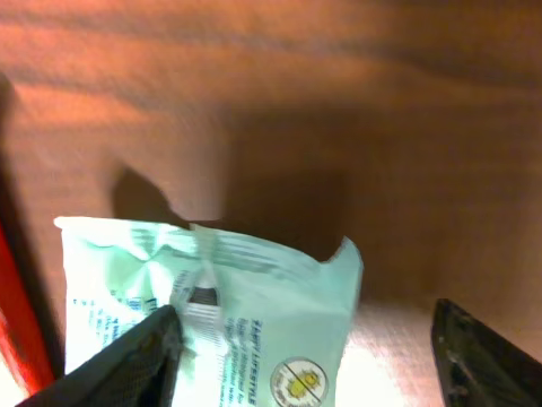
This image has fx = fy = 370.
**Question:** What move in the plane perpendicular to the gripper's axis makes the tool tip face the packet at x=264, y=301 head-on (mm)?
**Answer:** left 9 millimetres, then up 8 millimetres

